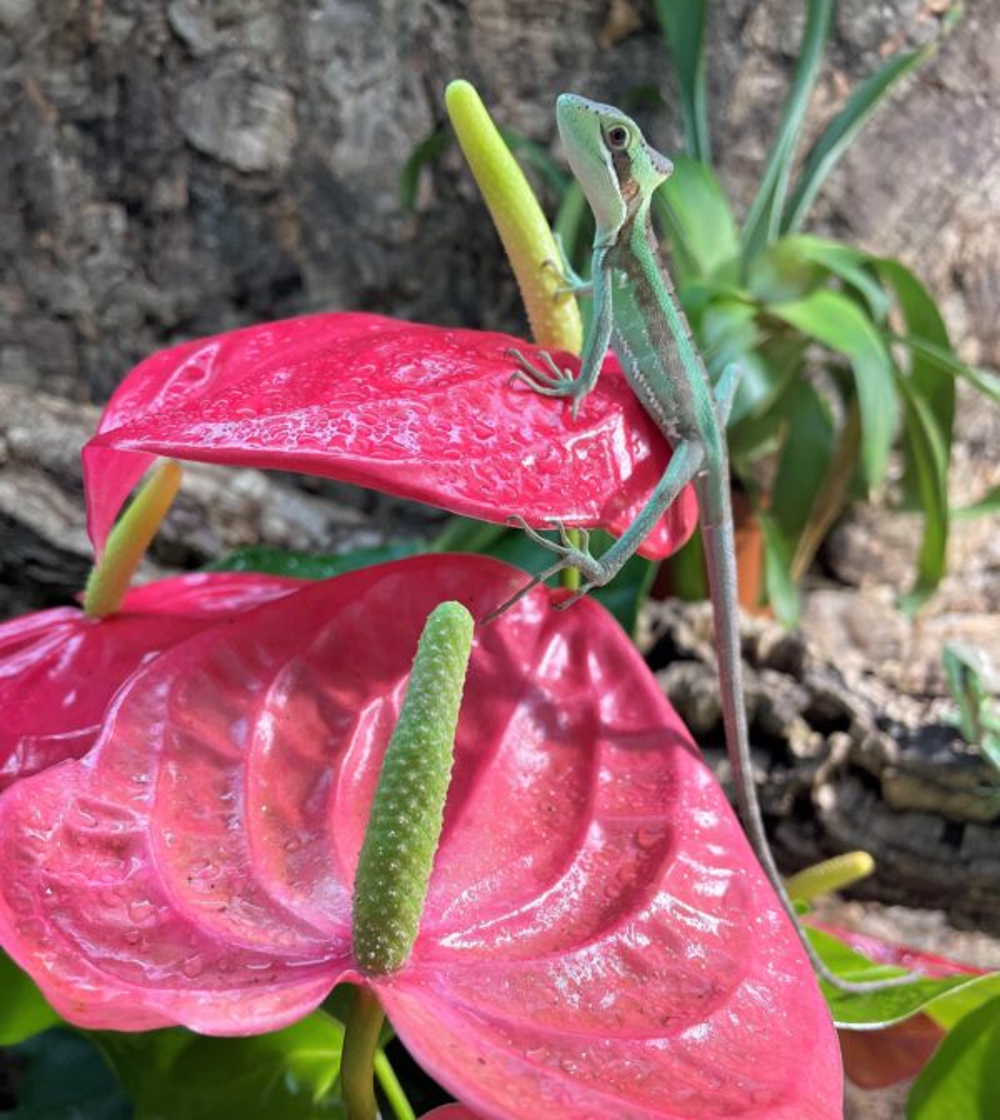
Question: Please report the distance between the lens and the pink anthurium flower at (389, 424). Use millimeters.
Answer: 178 mm

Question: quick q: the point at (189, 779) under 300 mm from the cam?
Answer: yep

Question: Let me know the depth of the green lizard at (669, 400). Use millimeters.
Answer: 219 mm

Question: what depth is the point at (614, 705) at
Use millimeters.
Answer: 205 mm

